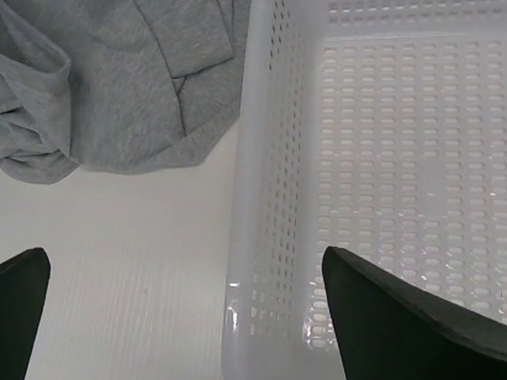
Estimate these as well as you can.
Based on this wrist cam shot, is the basket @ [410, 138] left of where the TCP is now?

nope

Would the basket remain out ahead of the end effector after it moves 4 inches forward?

yep

